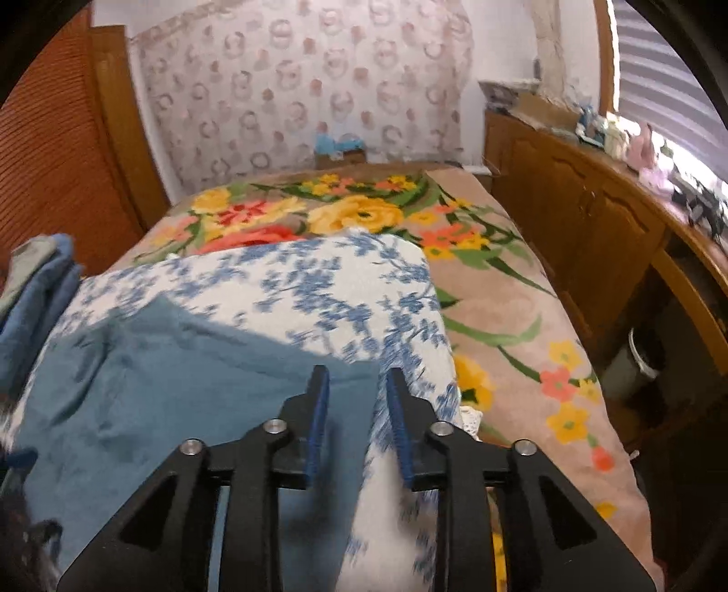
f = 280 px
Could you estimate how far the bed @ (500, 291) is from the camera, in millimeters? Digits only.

574

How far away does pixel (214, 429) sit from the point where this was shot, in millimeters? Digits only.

145

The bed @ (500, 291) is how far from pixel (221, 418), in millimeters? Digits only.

597

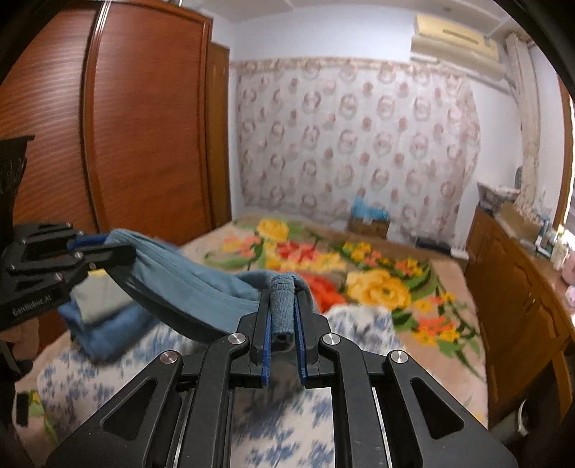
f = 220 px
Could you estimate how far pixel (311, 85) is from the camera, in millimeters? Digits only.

1607

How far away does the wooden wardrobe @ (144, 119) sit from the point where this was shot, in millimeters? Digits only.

763

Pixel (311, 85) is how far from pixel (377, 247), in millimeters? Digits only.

1482

